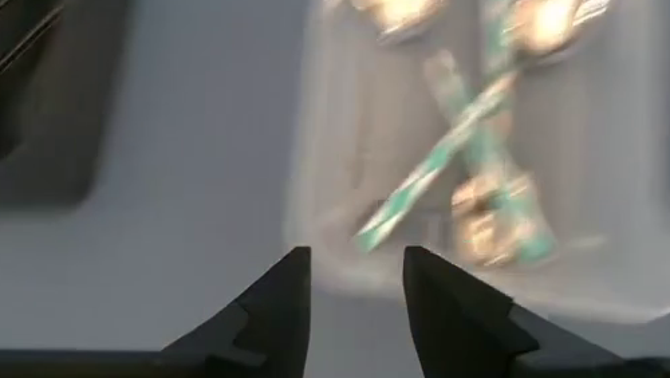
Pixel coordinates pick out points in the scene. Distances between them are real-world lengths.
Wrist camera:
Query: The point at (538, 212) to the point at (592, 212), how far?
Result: Roughly 1.1 inches.
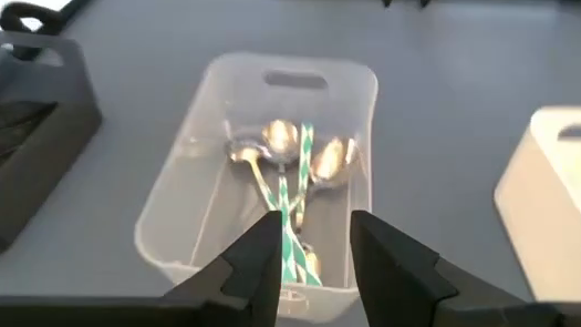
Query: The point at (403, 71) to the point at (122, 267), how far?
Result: Roughly 13.9 inches.
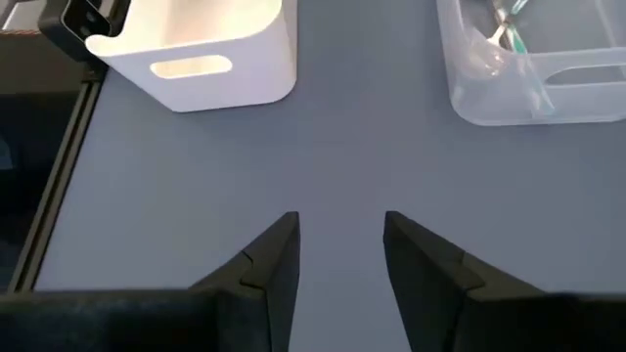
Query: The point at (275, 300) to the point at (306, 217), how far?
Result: Roughly 6.5 inches.
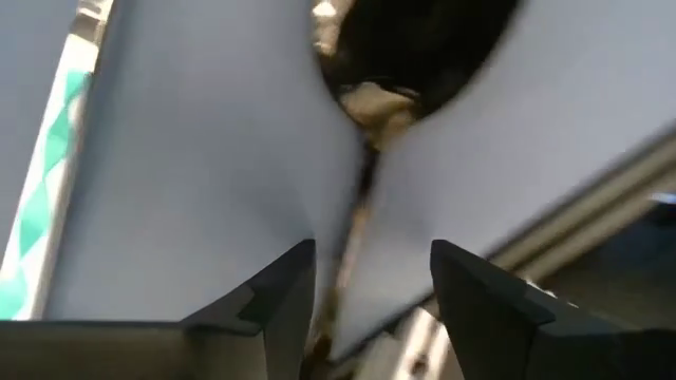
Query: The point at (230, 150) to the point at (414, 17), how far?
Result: Roughly 2.2 inches.
